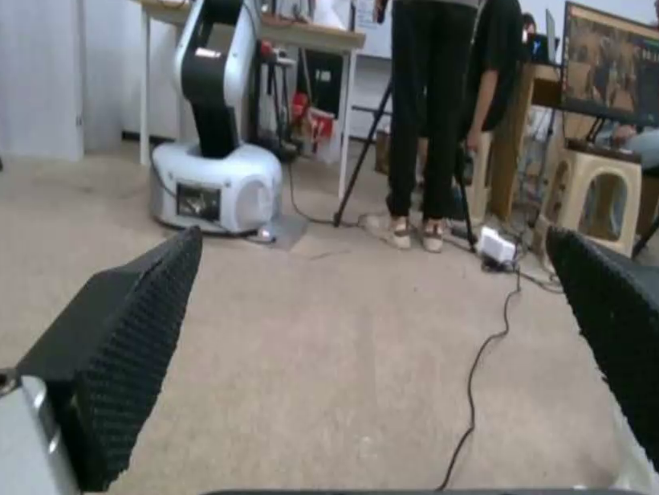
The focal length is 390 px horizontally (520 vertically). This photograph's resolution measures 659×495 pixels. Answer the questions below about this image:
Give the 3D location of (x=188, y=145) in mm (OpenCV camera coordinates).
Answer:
(-590, -323, 1645)

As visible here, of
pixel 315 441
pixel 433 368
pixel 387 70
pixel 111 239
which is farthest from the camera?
pixel 387 70

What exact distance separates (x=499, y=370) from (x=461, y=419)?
9.98 inches

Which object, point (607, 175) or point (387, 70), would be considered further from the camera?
point (387, 70)

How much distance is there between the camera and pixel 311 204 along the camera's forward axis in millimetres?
2092

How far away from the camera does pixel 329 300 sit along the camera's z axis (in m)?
1.265

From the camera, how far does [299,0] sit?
82.25 inches

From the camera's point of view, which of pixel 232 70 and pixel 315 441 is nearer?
pixel 315 441

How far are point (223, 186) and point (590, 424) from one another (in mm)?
1290

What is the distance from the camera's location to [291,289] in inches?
50.84

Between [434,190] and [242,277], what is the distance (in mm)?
945

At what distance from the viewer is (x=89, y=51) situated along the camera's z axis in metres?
2.286

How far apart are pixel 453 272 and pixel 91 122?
85.78 inches

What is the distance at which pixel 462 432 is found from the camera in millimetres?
854

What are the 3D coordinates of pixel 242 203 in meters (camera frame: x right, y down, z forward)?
(-0.339, -0.130, 1.547)

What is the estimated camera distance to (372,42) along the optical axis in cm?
345.8

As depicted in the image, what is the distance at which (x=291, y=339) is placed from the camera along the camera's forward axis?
1.059 meters

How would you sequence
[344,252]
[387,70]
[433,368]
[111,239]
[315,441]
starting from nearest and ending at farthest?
[315,441] → [433,368] → [111,239] → [344,252] → [387,70]

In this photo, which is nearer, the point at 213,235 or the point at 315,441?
the point at 315,441

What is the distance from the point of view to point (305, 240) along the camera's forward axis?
1.661 meters

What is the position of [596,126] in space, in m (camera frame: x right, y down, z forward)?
(1.353, -0.459, 1.904)

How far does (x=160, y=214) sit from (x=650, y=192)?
97.69 inches

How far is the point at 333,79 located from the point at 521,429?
3390 millimetres
